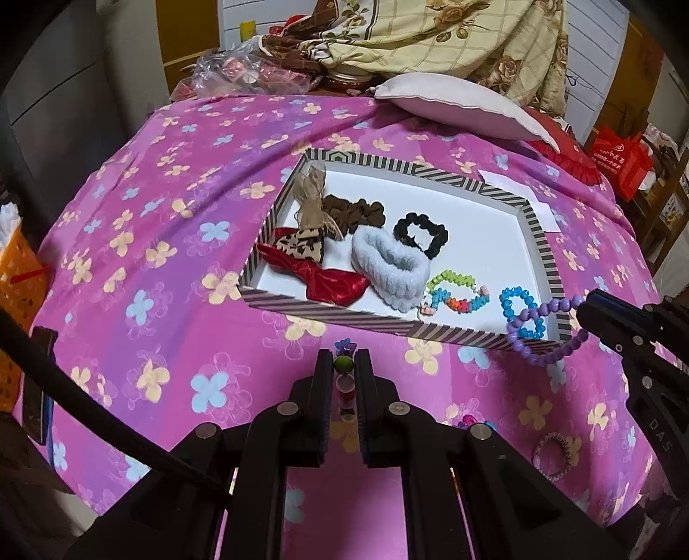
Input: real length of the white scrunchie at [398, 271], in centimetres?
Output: 7.1 centimetres
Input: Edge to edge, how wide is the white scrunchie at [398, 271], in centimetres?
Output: 4.7 centimetres
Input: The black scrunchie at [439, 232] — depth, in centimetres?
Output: 28.5 centimetres
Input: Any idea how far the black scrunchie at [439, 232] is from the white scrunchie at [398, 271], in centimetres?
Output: 11.3 centimetres
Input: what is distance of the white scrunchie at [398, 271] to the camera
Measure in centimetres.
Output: 20.8 centimetres
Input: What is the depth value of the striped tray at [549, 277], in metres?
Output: 0.253 metres
